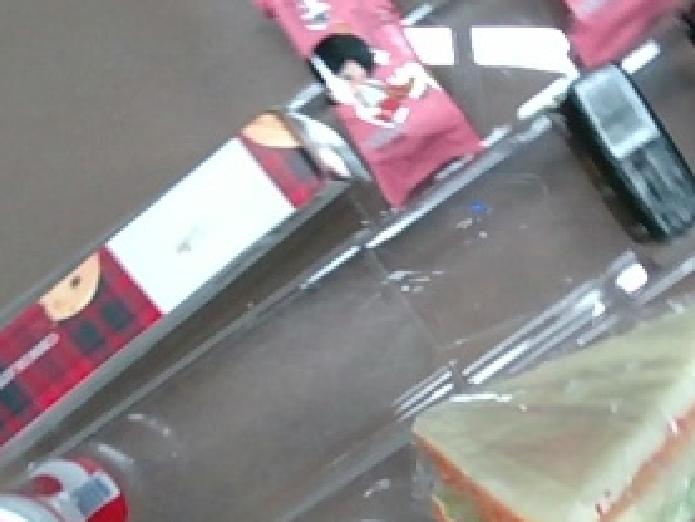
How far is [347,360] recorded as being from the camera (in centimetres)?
51.9

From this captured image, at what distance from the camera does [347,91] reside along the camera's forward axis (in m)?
0.46

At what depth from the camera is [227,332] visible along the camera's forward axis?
518mm

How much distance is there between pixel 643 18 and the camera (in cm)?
45.3

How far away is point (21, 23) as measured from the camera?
0.56m

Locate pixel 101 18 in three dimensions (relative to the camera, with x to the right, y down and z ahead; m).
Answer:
(-0.127, -0.126, 0.548)

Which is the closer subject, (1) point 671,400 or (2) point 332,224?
(1) point 671,400

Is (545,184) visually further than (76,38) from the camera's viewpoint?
No

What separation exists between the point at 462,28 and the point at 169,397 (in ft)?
0.81

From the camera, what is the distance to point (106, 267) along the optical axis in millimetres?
435

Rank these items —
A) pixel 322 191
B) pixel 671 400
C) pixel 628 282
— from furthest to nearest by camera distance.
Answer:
pixel 628 282 > pixel 322 191 > pixel 671 400

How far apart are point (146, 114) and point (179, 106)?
1.8 centimetres

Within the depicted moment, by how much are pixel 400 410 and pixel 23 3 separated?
293 mm

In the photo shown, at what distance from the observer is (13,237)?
0.56 metres

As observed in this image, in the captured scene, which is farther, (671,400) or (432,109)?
(432,109)

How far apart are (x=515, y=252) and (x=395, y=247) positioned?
0.06 meters

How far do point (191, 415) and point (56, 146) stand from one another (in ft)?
0.53

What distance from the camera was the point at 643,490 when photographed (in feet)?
0.94

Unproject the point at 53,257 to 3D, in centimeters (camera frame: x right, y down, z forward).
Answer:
(-15.8, 0.0, 55.7)

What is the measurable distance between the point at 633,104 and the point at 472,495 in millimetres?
162

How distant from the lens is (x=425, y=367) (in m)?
0.52

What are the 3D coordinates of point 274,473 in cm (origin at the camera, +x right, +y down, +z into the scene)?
(-3.9, 11.5, 52.4)

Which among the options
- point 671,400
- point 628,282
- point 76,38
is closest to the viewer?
point 671,400
